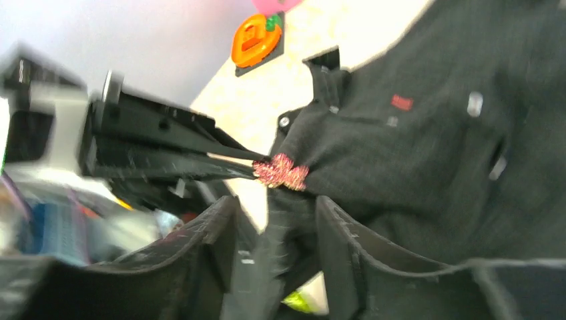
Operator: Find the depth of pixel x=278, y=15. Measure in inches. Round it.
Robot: The camera is 26 in from pixel x=278, y=15.
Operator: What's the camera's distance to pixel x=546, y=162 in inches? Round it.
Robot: I'd say 10 in.
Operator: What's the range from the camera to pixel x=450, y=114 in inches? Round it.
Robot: Around 12 in.
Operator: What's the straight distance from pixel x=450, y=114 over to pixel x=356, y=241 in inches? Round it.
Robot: I get 11 in.
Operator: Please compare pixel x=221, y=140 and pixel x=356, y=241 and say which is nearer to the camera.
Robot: Pixel x=356, y=241 is in front.
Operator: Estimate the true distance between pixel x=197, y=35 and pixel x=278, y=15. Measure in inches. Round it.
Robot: Just about 8 in.
